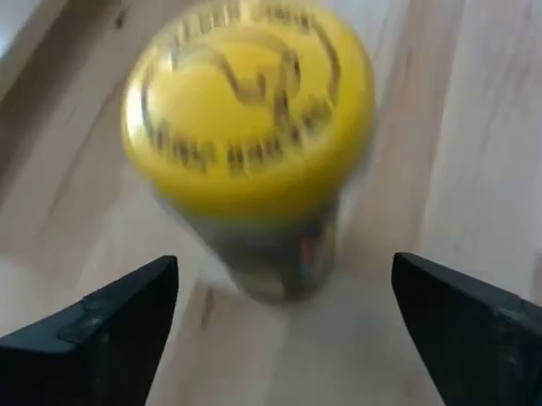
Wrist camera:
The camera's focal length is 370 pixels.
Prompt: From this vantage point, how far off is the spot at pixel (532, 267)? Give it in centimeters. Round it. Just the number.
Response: 15

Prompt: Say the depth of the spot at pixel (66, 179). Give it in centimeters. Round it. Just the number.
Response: 19

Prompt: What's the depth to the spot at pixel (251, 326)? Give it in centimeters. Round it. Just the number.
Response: 15

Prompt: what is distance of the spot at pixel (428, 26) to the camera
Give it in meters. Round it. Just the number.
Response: 0.21

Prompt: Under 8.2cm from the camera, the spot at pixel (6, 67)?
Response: No.

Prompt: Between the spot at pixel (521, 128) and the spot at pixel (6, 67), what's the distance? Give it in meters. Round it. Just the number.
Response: 0.25

